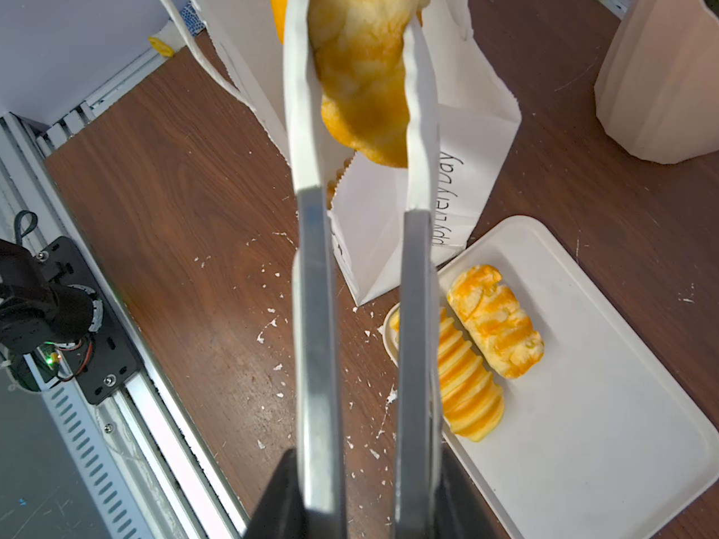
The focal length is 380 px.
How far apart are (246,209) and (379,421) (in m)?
0.296

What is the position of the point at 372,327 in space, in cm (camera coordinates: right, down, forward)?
(1.5, 6.5, 46.3)

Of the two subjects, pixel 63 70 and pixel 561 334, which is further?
pixel 63 70

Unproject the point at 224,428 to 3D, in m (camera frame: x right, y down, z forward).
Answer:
(-0.154, 0.168, 0.429)

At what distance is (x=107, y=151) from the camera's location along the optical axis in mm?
526

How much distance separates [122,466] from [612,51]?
0.713m

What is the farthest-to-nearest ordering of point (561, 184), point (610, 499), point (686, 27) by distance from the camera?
1. point (561, 184)
2. point (610, 499)
3. point (686, 27)

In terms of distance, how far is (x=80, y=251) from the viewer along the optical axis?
19.07 inches

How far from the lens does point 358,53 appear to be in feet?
0.352

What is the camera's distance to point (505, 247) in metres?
0.457

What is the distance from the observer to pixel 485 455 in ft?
1.353

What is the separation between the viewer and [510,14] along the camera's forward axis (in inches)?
20.88

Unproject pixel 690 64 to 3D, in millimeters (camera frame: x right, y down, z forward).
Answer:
(283, -165, 328)

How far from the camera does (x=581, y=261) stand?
45.1 centimetres

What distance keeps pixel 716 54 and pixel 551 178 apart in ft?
0.598

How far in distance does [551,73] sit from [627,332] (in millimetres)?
320

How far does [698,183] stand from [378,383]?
1.441 ft

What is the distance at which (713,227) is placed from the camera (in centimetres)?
44.8

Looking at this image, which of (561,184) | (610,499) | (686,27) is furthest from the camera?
(561,184)

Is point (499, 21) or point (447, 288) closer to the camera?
point (447, 288)

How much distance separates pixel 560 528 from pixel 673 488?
0.382 feet

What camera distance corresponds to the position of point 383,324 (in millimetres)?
455

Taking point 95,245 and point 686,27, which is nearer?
point 686,27
